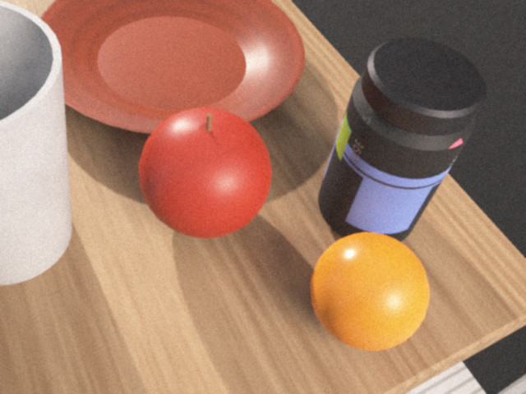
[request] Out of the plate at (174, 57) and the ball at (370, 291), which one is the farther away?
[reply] The plate.
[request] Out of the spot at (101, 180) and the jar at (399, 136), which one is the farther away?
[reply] The spot at (101, 180).
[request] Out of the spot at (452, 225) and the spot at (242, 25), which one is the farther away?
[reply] The spot at (242, 25).
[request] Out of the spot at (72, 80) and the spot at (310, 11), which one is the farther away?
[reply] The spot at (310, 11).
